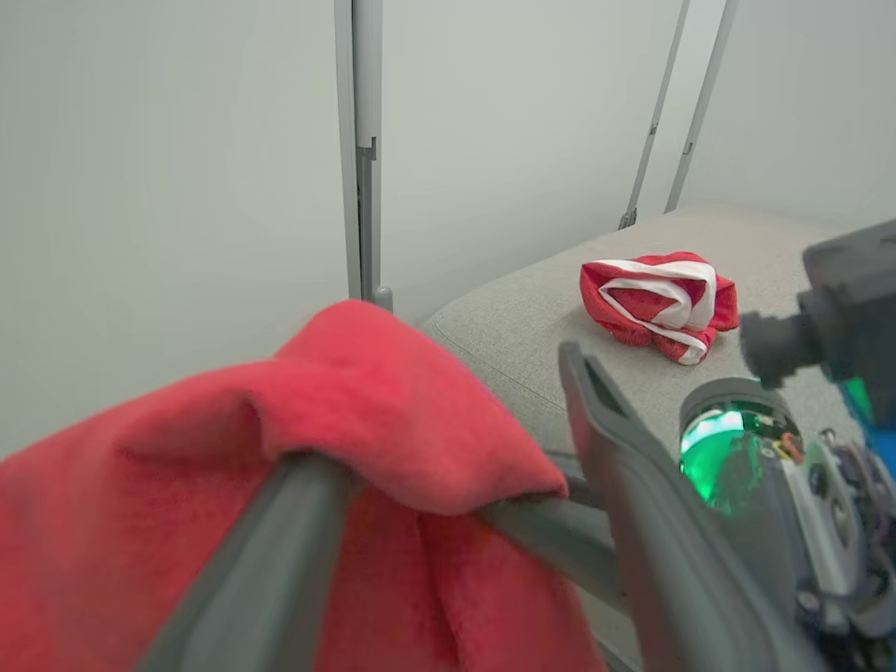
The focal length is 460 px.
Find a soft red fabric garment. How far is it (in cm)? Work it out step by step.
Position in the image: (660, 297)
Edge pixels: (592, 318), (736, 302)
Apparent span = sqrt((736 - 592)**2 + (318 - 302)**2) = 145 px
Real span ~ 15.1 cm
Distance from the camera = focal length * real span / apparent span = 460 * 15.1 / 145 = 47.9 cm
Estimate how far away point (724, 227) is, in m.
0.918
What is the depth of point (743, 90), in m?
1.228
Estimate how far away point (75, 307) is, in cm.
47.1
